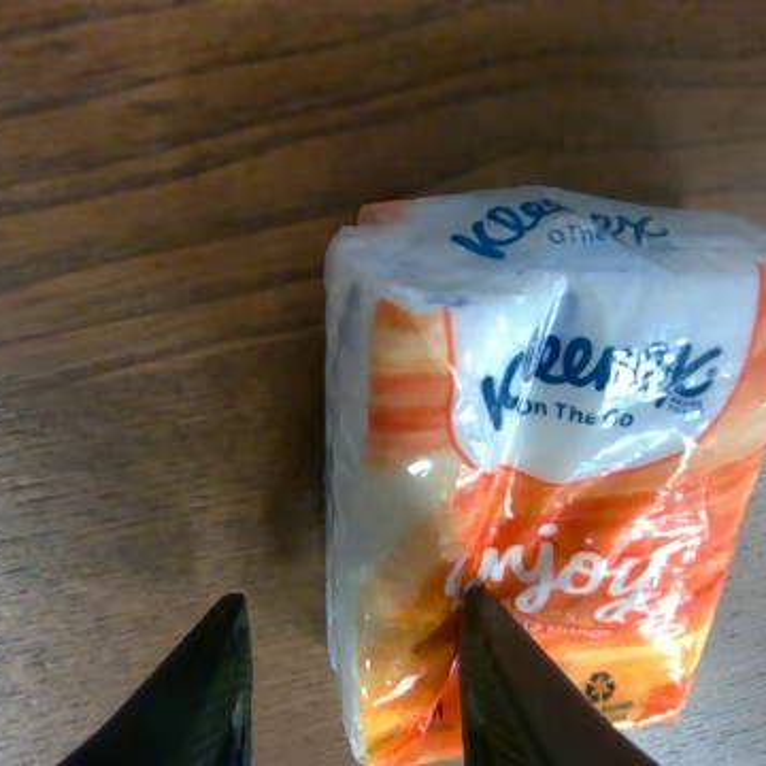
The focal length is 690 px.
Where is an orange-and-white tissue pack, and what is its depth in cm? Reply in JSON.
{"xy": [564, 328], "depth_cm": 6.7}
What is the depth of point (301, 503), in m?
0.103
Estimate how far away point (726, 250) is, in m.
0.071
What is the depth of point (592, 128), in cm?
8.8
